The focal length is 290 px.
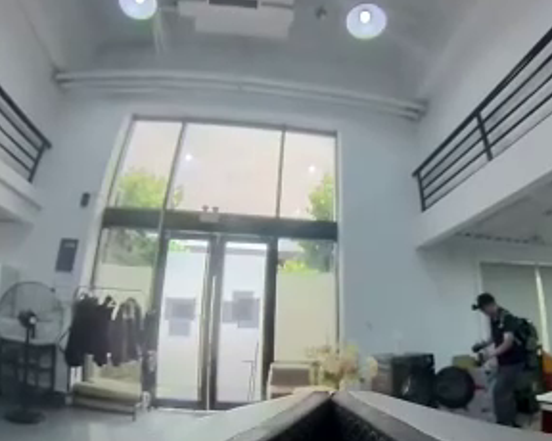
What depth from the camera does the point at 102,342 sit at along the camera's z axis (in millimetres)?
2925

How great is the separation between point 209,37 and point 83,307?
4.30m

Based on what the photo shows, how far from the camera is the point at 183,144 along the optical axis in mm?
4502

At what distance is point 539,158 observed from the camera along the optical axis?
1922 millimetres

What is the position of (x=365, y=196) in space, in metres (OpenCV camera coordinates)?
(1.308, -0.371, 4.154)

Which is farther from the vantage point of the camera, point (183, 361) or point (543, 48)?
point (183, 361)

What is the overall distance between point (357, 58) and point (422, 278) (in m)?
3.81

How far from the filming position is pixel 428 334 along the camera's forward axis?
3.43m

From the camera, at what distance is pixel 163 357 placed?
339.1 cm

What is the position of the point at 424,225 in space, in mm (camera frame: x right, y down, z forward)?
(2056, 40, 3699)

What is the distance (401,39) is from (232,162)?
3.33m

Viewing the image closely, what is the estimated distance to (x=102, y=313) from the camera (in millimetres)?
3062

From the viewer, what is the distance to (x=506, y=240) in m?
3.92

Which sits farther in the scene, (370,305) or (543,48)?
(370,305)

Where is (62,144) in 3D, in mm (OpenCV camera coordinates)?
(-3268, -1190, 4021)

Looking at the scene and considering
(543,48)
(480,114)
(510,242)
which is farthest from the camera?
(510,242)

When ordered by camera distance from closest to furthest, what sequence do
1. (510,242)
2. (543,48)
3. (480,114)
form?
1. (543,48)
2. (480,114)
3. (510,242)

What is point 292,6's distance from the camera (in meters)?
3.46

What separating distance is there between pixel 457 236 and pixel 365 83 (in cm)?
298.7

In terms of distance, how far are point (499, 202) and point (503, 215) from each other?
0.97 meters

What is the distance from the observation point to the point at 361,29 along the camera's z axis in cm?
334.6

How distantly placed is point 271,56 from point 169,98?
1.78m

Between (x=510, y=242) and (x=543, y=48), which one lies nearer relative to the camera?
(x=543, y=48)
